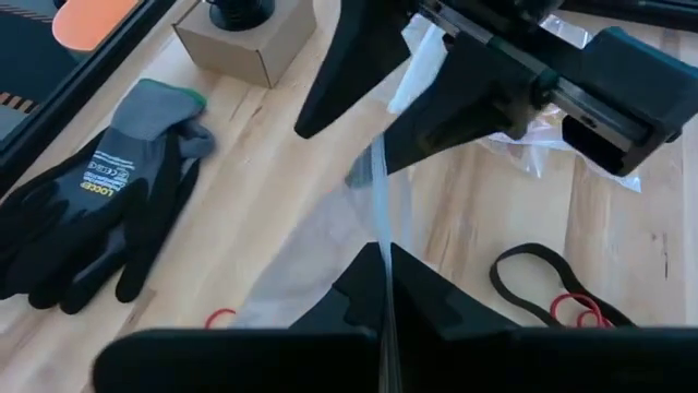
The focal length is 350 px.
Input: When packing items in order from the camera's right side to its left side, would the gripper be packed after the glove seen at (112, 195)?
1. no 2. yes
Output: 1.
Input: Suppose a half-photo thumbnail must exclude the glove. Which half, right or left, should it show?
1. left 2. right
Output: 2.
